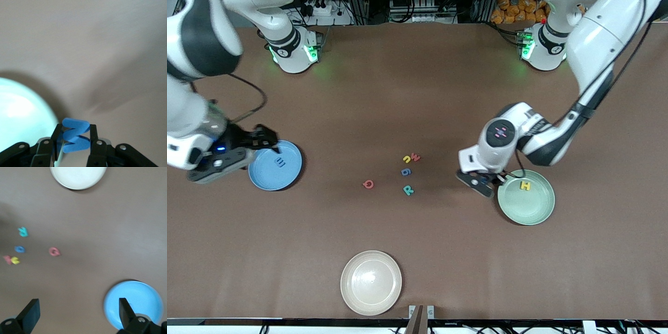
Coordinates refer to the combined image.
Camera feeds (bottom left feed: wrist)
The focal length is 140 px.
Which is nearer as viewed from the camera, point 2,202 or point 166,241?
point 166,241

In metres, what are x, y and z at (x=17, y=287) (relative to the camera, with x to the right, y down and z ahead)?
(-0.270, 0.154, 0.559)

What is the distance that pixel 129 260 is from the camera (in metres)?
0.483

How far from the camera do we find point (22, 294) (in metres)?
0.558

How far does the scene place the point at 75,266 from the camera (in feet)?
1.688

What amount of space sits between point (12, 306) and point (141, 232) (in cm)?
59.4

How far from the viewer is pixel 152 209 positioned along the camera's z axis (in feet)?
1.503

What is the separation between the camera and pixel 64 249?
20.34 inches

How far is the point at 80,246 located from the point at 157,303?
345 millimetres

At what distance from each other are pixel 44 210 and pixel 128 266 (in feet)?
1.240

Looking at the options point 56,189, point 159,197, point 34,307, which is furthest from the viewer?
point 56,189

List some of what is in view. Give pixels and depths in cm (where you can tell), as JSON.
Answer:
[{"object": "blue plate", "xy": [133, 304]}, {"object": "cream-white plate", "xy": [78, 175], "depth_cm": 48.2}]

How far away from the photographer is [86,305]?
0.520 metres

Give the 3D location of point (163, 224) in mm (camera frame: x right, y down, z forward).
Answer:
(278, -92, 457)

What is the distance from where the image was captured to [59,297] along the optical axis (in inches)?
21.05

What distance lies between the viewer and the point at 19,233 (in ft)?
1.765

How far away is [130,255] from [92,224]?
0.180 meters
